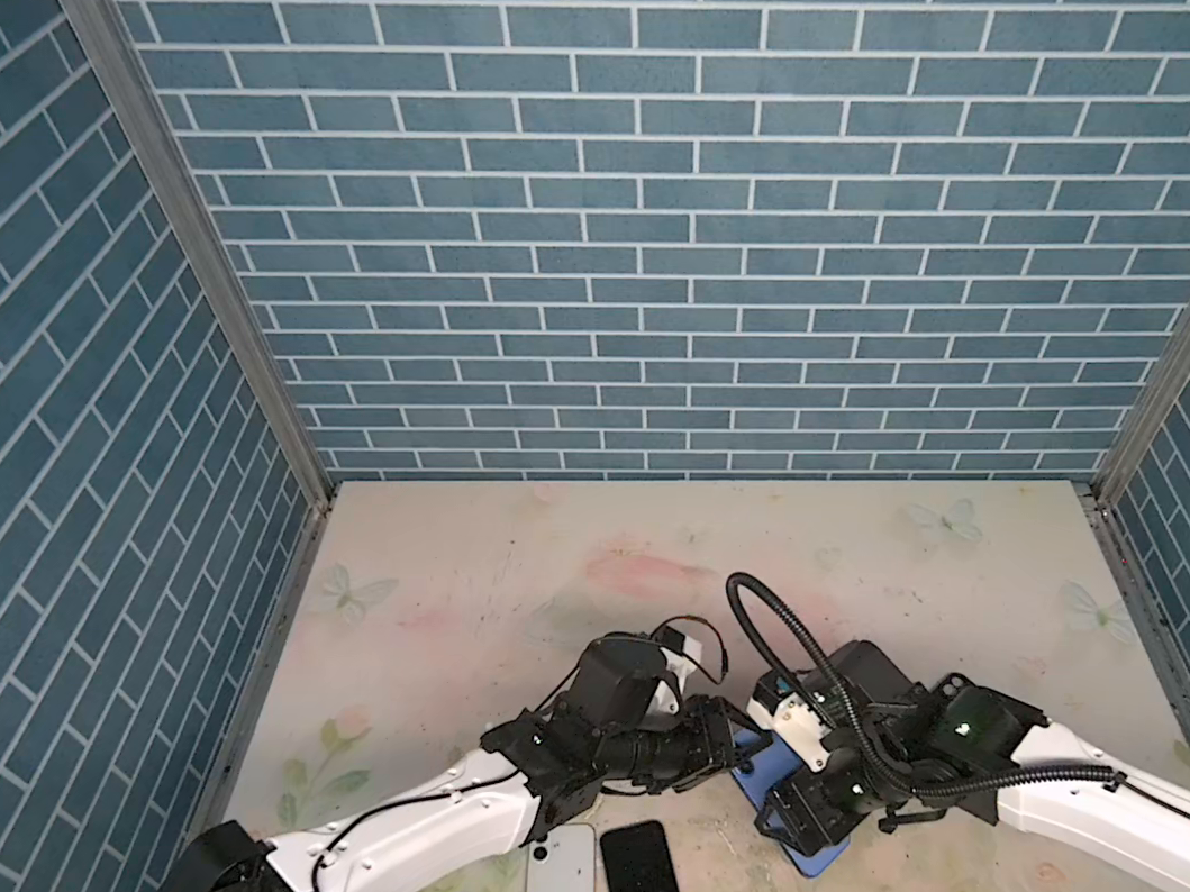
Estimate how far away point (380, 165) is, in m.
0.904
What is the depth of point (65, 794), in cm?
75.4
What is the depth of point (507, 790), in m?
0.573
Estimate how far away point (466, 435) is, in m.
1.200
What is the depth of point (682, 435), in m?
1.196
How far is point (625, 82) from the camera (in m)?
0.837
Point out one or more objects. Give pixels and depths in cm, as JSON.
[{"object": "black phone screen up", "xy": [638, 863], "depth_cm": 89.3}]
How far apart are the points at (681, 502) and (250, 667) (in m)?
0.632
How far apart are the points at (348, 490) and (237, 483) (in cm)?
19.3
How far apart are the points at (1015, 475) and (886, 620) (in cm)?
36.4
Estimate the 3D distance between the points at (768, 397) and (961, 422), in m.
0.286
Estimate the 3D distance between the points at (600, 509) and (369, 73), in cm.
62.1
